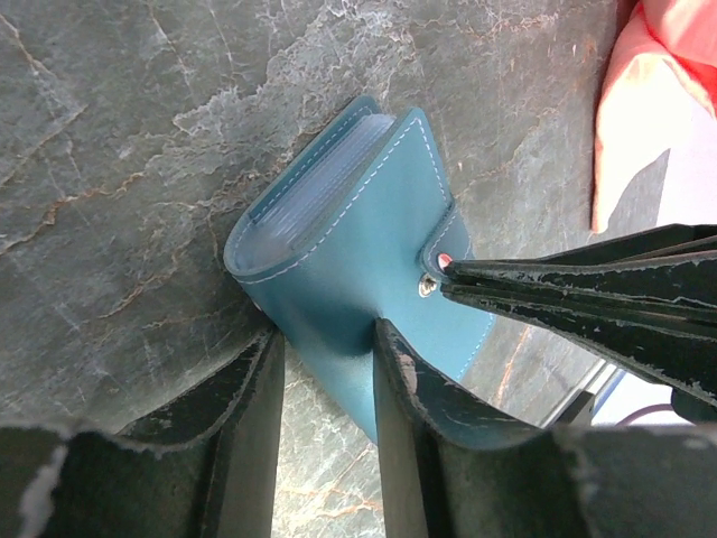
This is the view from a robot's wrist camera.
(1) How far away does the spot at pixel column 390, row 131 sit from the point where this was shot? Answer in a sentence.
Solution: I'd estimate 135 millimetres.
(2) Checking: how far is the spot at pixel column 710, row 499 from my camera right now? Answer in a sentence.
Solution: The spot at pixel column 710, row 499 sits about 32 millimetres away.
(3) I'd like the distance from the camera to the spot at pixel column 151, row 465. Tell me briefly.
Solution: Close to 42 millimetres.
(4) Need the farther of the spot at pixel column 337, row 306 and the spot at pixel column 683, row 283 from the camera. Answer in a sentence.
Solution: The spot at pixel column 337, row 306 lies farther out.
(5) I'd like the distance from the camera to the spot at pixel column 281, row 302. Answer in a sentence.
Solution: The camera is 125 millimetres from the spot at pixel column 281, row 302.
(6) what depth is the spot at pixel column 538, row 373 at
Tell me briefly.
Solution: Looks like 349 millimetres.
(7) Calculate the distance from the spot at pixel column 390, row 131 to the spot at pixel column 683, row 283. Tell me briefly.
Solution: roughly 80 millimetres
